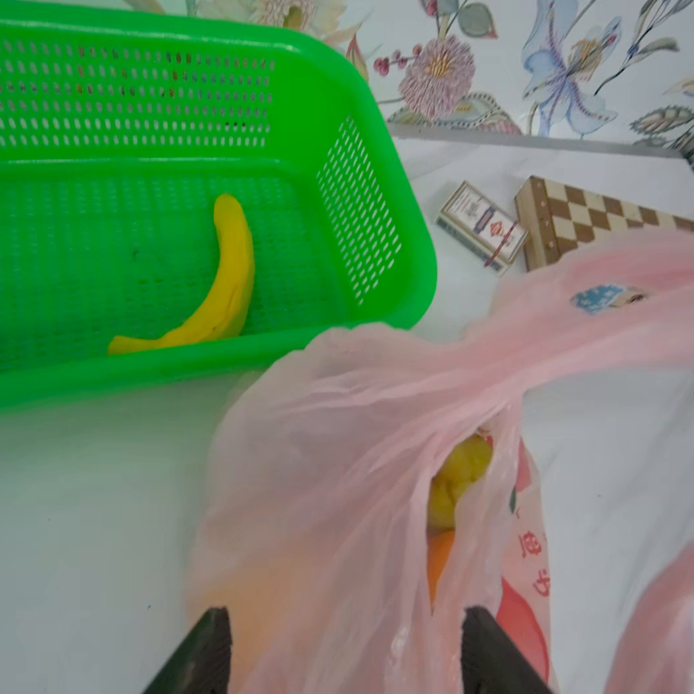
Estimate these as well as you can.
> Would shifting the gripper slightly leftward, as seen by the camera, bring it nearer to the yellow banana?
Yes.
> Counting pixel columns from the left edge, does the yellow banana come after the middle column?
No.
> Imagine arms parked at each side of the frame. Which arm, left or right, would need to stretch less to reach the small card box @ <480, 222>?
Right.
